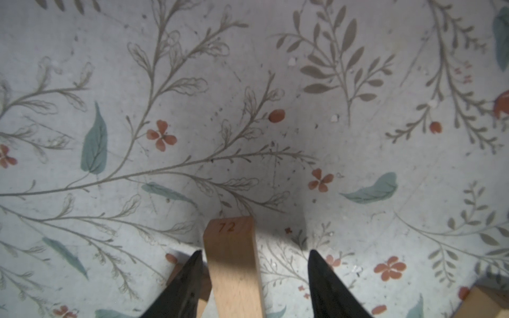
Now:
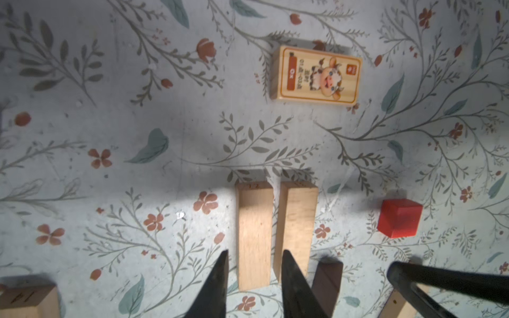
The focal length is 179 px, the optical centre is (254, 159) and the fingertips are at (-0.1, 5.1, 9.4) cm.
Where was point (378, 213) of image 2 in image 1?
out of view
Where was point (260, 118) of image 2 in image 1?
out of view
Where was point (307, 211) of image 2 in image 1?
out of view
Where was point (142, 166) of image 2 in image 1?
[353, 205]
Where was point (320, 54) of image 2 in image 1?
out of view
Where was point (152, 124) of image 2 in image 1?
[391, 167]
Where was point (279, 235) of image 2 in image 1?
out of view
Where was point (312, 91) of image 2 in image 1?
out of view
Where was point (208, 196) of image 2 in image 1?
[396, 263]
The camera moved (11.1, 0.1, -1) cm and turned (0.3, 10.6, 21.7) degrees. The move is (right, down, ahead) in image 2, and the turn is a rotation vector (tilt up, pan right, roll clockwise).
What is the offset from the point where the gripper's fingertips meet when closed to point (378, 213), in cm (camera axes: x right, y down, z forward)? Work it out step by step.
Same point in image 1: out of view, so can't triangulate
Depth by eye: about 17.2 cm
Right of the camera: about 11.9 cm
Down from the camera: about 4.9 cm
From the fingertips = (right, down, depth) - fingertips = (11.9, 4.9, 17.2) - (-0.1, 5.1, 9.4) = (12.0, -0.2, 7.8) cm
Would the fingertips close on that exact spot? no
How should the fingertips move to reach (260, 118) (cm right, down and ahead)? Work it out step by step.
Same point in image 1: out of view, so can't triangulate
Depth by eye: about 12.6 cm
Right of the camera: about 0.5 cm
Down from the camera: about -2.7 cm
From the fingertips = (right, down, depth) - fingertips = (0.5, -2.7, 12.6) - (-0.1, 5.1, 9.4) = (0.6, -7.8, 3.2) cm
Would the fingertips close on that exact spot? no
